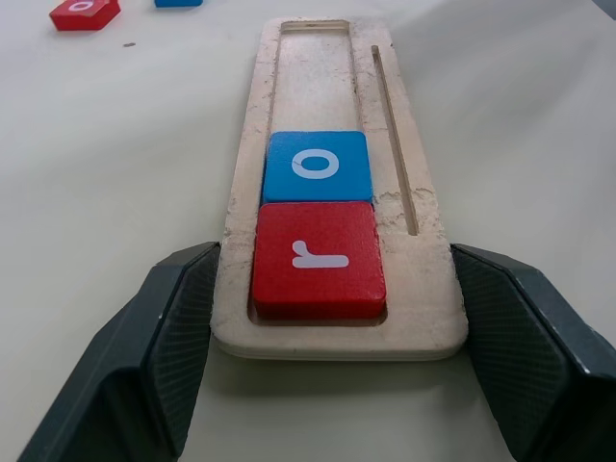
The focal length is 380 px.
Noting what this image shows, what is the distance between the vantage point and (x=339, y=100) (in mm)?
164

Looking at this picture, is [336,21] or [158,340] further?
[336,21]

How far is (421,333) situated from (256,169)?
75mm

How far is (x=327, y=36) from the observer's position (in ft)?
0.671

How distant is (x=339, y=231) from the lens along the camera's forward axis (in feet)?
0.335

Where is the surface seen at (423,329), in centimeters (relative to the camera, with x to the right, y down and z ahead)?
(2.6, 2.2, 8.7)

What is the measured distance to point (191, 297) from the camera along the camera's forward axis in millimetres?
76

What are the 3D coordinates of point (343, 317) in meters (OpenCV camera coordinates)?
(0.008, 0.020, 0.091)

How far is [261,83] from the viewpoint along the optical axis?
0.553 feet

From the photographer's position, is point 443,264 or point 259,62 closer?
point 443,264

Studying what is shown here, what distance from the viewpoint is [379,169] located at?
0.129m

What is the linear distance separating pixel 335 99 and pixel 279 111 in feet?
0.083

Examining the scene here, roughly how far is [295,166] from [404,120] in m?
0.054

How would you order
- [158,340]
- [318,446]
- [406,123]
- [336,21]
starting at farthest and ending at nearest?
[336,21], [406,123], [318,446], [158,340]

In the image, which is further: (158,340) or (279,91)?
(279,91)

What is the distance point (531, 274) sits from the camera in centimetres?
7.2

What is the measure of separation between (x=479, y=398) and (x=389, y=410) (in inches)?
0.85

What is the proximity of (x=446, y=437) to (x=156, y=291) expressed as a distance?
0.070 metres

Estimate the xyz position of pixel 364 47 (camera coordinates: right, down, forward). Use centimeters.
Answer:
(2.8, -9.3, 18.8)

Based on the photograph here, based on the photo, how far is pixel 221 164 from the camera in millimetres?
150

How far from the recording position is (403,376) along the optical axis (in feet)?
0.306

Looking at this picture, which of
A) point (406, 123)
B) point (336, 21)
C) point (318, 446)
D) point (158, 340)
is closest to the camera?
point (158, 340)

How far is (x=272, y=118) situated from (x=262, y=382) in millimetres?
104
